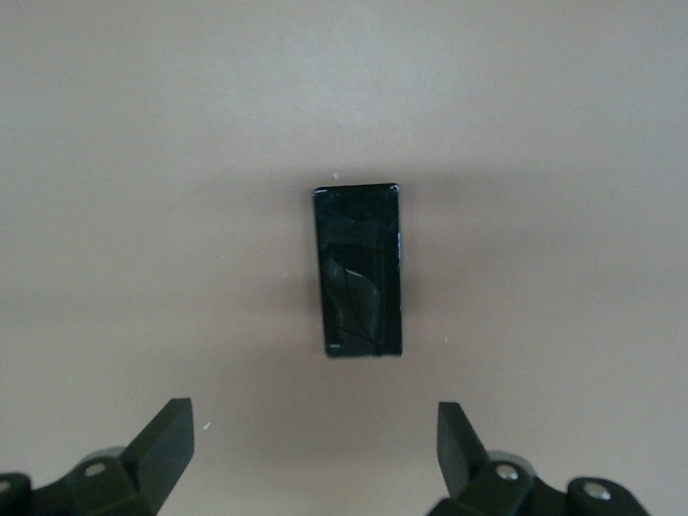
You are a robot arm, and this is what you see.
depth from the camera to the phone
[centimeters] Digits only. 35.3
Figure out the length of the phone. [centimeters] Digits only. 15.7
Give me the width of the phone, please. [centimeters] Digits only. 7.1
